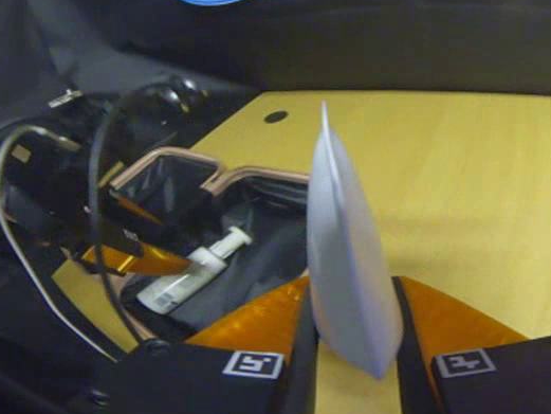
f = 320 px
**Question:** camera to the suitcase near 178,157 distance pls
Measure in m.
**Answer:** 0.555 m.

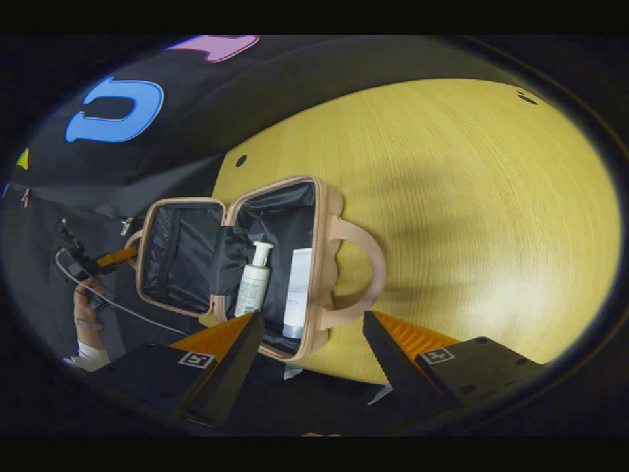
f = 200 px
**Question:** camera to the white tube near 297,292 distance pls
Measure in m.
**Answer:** 0.278 m.

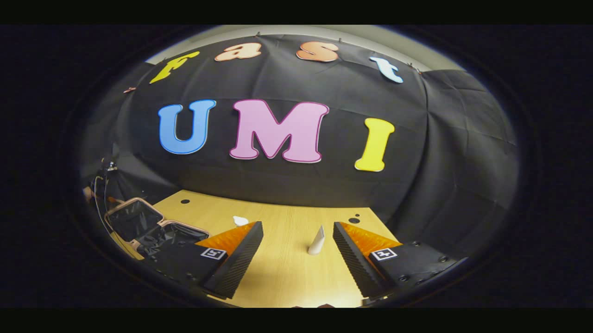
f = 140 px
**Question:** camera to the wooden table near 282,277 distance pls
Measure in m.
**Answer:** 0.283 m.

